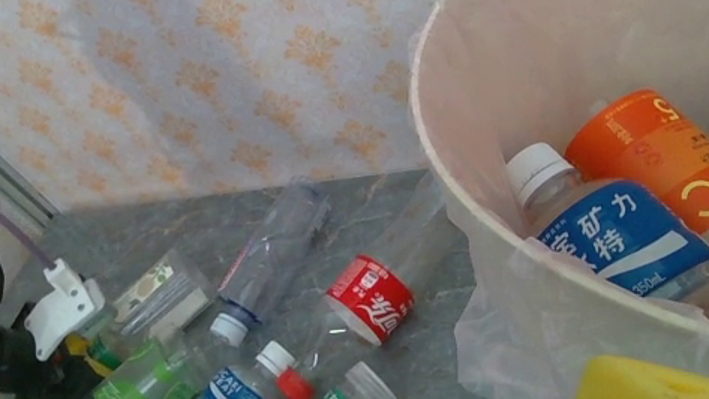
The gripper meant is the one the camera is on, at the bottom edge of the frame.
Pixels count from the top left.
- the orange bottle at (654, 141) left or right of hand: right
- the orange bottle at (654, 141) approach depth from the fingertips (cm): 19.0
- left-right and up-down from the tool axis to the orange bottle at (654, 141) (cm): right by 18.1, then down by 4.2
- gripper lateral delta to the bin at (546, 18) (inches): right by 5.3
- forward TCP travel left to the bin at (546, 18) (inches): 9.0
